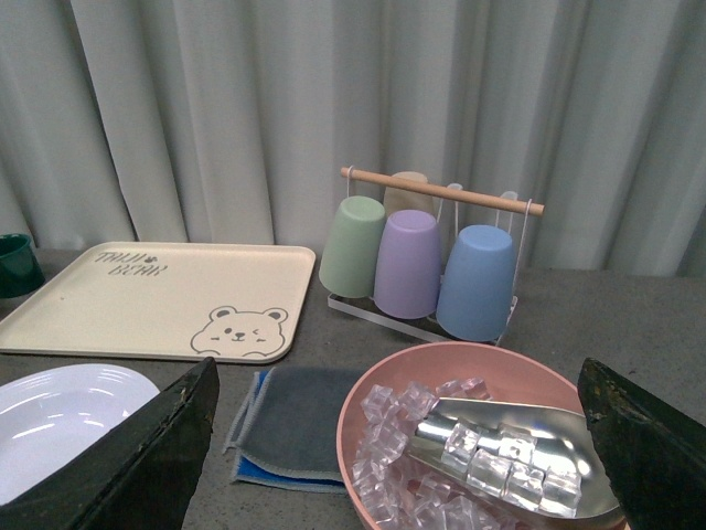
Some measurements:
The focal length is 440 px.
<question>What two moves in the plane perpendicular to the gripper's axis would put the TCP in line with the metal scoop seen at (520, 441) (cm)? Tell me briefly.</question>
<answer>Go 11.1 centimetres right and 19.3 centimetres down.</answer>
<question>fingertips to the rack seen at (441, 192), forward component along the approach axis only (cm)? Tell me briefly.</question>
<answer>Approximately 42.4 centimetres.</answer>
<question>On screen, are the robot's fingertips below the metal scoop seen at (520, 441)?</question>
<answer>Nope.</answer>
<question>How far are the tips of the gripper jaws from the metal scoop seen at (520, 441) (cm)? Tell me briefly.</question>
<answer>The metal scoop seen at (520, 441) is 26.0 centimetres away.</answer>
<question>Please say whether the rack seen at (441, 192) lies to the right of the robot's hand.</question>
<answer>yep</answer>
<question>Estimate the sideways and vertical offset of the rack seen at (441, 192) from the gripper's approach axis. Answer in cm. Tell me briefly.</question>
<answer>Shift 9.5 centimetres right and 11.2 centimetres down.</answer>
